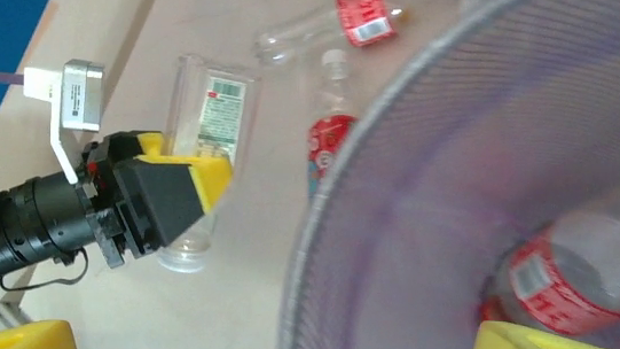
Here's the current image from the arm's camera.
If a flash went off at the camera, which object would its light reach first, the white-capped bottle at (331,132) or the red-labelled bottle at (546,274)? The red-labelled bottle.
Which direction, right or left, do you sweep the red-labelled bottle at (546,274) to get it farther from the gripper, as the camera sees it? Right.
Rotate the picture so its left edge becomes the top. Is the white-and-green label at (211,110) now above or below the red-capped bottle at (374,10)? Above.
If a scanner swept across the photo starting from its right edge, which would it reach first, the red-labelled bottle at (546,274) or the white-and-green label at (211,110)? The red-labelled bottle.
